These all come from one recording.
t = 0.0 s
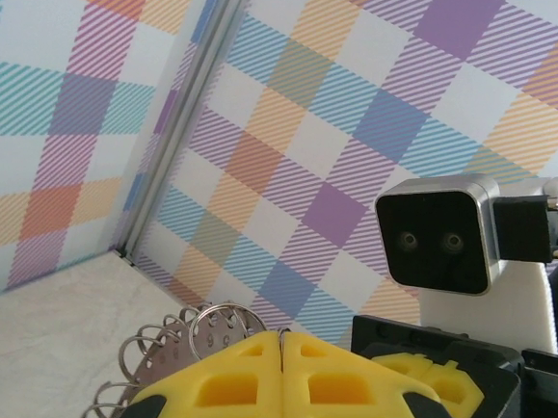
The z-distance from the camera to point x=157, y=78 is 61.8 centimetres.
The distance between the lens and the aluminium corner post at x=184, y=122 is 70.5 centimetres.
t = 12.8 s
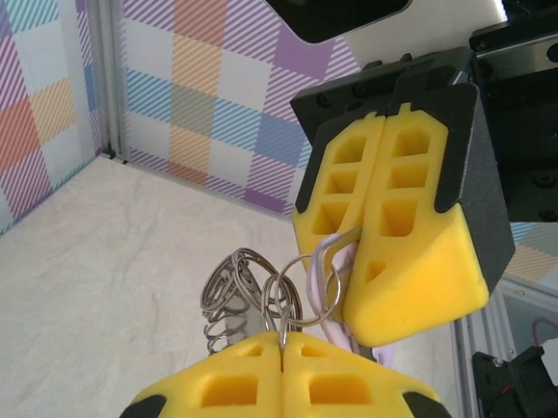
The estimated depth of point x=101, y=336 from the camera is 48.5 centimetres.
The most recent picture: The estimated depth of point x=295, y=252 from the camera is 66.6 centimetres.
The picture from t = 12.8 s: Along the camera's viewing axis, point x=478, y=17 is 12.0 centimetres out.
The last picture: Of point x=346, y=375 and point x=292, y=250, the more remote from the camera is point x=292, y=250.
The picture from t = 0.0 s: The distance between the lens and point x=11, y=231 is 53.3 centimetres.
